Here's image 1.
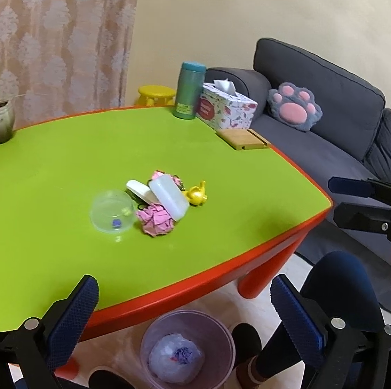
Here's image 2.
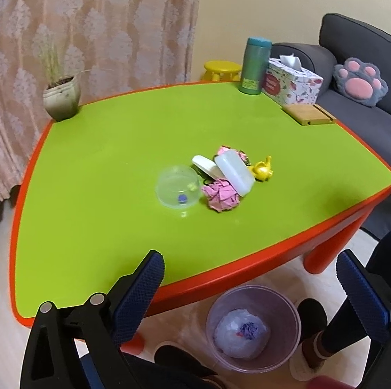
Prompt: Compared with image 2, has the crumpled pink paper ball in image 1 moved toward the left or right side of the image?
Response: left

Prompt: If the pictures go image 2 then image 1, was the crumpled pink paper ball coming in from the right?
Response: yes

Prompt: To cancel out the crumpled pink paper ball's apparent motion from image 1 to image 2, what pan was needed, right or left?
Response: right

